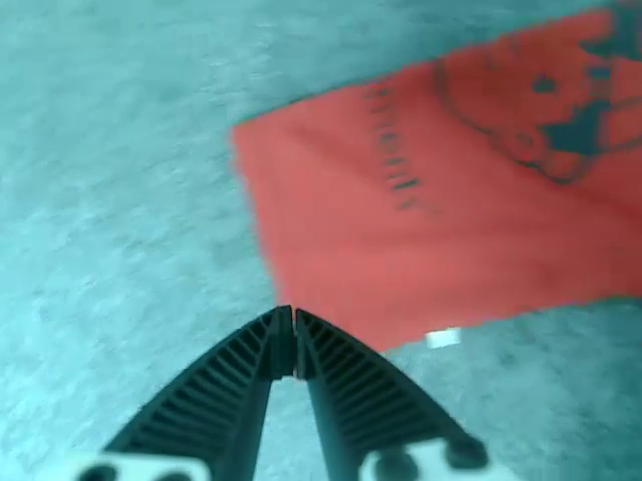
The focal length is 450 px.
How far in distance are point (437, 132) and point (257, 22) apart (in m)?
0.120

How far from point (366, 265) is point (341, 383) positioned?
0.163 meters

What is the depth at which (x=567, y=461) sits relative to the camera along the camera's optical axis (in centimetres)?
25.0

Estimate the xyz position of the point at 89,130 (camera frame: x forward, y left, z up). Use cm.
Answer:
(28.7, 14.5, 7.0)

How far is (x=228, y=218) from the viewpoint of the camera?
274 mm

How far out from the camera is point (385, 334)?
0.262 m

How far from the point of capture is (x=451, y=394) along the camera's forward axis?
25.8 centimetres

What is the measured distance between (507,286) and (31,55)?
12.75 inches

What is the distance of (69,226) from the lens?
0.297 metres

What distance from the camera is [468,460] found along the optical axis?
2.90 inches

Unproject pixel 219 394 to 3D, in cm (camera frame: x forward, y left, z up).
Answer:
(9.5, 2.1, -3.2)

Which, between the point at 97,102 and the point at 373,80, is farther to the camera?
the point at 97,102

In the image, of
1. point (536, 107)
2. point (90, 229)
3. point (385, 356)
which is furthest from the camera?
point (90, 229)

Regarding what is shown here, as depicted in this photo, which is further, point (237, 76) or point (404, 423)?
point (237, 76)

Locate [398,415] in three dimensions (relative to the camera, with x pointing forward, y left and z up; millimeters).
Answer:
(88, -15, -34)

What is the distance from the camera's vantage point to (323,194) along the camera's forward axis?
0.855 ft

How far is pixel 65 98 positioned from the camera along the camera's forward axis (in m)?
0.288

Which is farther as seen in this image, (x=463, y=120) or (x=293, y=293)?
(x=293, y=293)

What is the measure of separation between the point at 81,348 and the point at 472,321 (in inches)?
9.90

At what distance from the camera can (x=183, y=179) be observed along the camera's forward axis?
0.278 m

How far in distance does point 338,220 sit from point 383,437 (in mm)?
184

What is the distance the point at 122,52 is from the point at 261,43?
0.292ft

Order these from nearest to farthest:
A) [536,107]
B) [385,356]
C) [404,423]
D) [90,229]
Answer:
1. [404,423]
2. [536,107]
3. [385,356]
4. [90,229]
